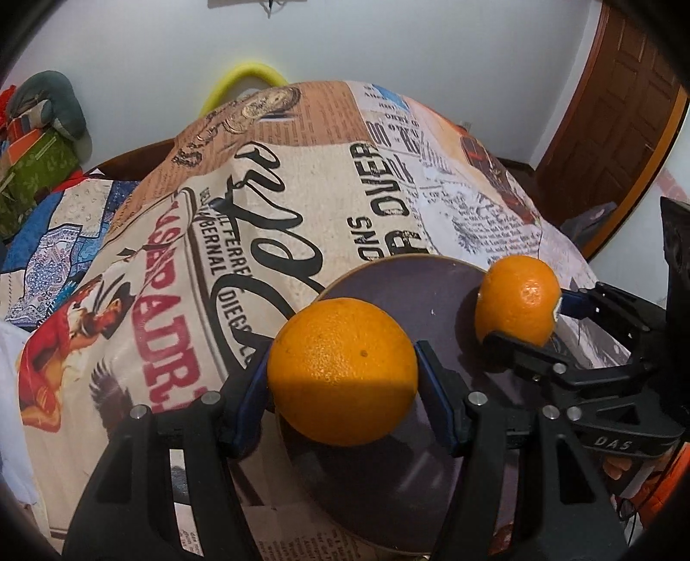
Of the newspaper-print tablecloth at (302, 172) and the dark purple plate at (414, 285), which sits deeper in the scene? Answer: The newspaper-print tablecloth
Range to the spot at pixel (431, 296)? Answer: Approximately 17.4 centimeters
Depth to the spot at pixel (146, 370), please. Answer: Approximately 11.7 centimeters
